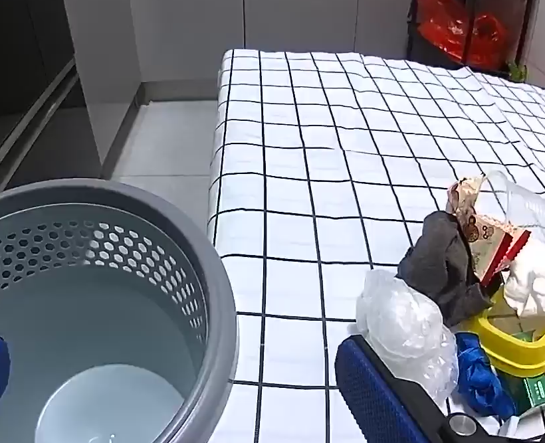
- Find a grey bin and give the pixel.
= (x=54, y=349)
- Is pixel (x=476, y=356) less than 90 mm from the camera? Return a boolean.
= false
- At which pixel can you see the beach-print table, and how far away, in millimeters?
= no beach-print table in view
